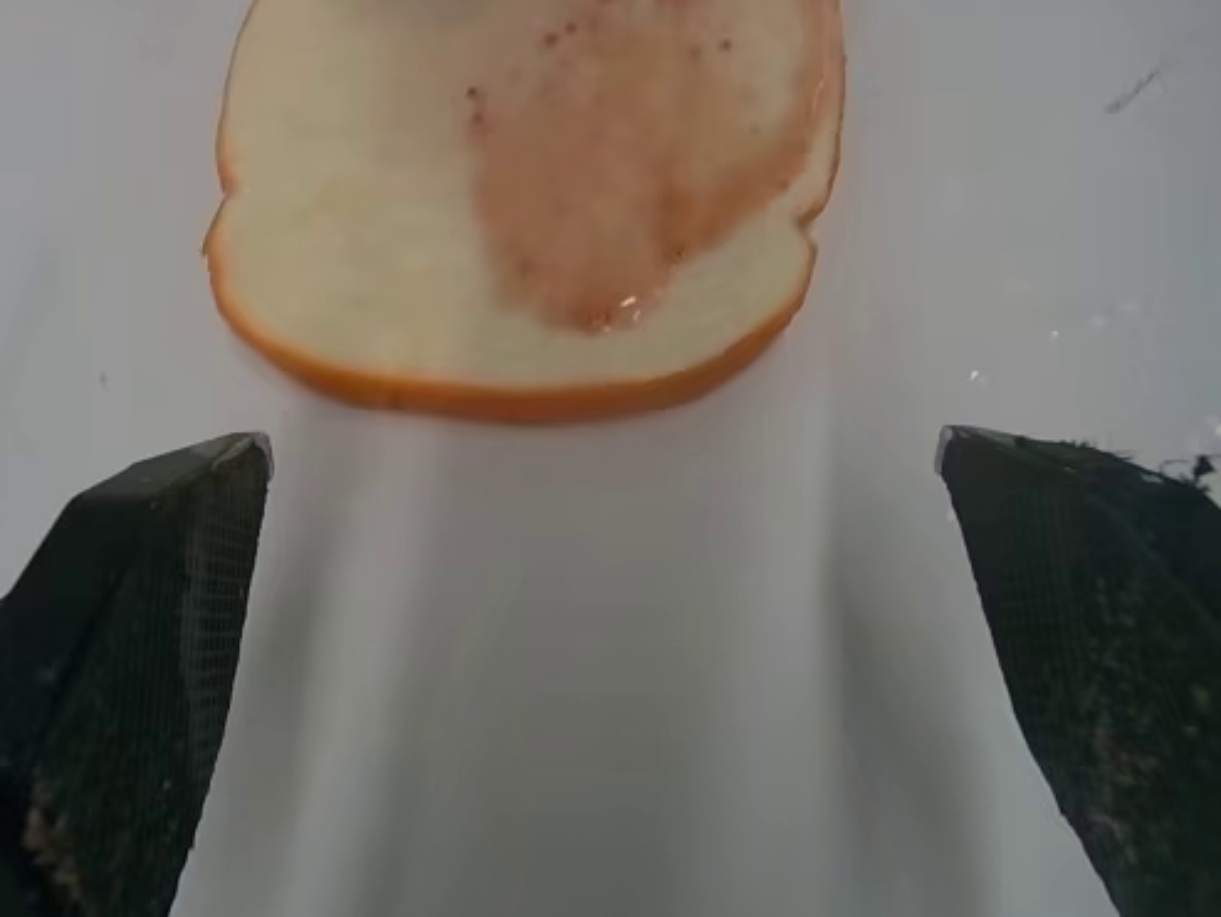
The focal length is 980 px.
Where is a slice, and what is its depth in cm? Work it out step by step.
Location: (530, 129)
Opposite edges: (227, 82), (842, 105)
Apparent size = √((842 − 227)² + (105 − 82)²) = 615 px
Actual size ≈ 10.3 cm
Distance from the camera = focal length × actual size / apparent size = 980 × 10.3 / 615 = 16.4 cm
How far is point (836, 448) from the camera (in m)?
0.14
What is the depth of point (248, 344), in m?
0.16
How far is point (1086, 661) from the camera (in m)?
0.08
